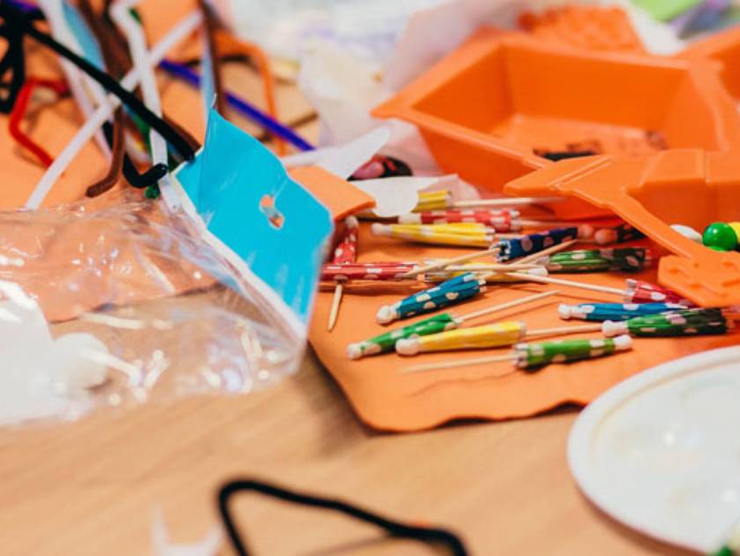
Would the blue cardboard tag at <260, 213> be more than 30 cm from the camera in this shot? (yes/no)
Yes.

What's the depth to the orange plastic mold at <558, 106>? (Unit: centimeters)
79.8 cm.

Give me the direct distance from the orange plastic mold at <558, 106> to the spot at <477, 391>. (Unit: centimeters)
25.7 cm.

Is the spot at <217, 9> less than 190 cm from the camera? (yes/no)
Yes.

